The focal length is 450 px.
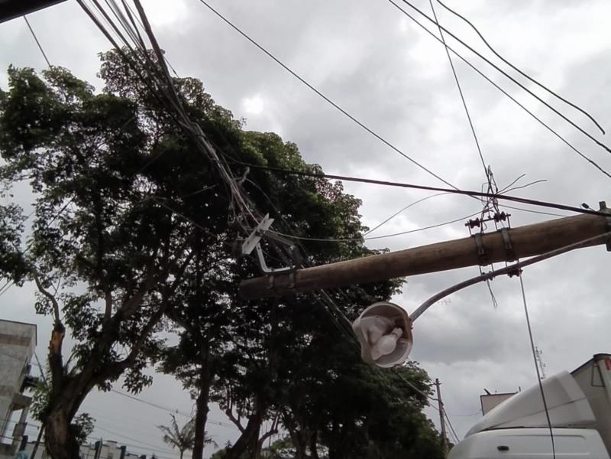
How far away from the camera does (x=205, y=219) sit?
10461 mm

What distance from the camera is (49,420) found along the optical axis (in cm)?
823

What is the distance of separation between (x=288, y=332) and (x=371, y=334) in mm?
8914

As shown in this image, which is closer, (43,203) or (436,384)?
(43,203)

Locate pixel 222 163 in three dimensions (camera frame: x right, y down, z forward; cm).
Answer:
(-115, -92, 629)

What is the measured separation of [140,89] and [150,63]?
5.87 metres

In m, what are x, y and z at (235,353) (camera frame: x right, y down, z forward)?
(-1.92, 3.39, 12.45)

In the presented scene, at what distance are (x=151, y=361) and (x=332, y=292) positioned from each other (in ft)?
16.9

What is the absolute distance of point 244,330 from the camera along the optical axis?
12562mm

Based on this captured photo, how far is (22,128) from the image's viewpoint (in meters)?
9.23

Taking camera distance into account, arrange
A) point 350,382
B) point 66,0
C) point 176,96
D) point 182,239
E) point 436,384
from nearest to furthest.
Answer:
1. point 66,0
2. point 176,96
3. point 182,239
4. point 350,382
5. point 436,384

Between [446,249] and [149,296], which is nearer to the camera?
[446,249]

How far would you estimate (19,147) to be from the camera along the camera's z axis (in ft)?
30.5

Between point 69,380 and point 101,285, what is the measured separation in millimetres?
2059

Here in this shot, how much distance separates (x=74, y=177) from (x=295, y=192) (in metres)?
4.84

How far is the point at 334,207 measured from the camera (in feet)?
37.8

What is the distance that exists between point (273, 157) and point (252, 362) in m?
5.66

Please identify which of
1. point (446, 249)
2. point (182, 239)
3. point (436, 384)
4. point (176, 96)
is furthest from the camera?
point (436, 384)

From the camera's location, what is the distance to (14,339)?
2138 centimetres

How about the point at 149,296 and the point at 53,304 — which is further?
the point at 149,296

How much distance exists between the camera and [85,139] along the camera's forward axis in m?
9.73

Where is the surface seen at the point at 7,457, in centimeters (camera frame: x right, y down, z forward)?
(-1320, 1009, 2008)

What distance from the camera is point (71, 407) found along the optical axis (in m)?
8.63
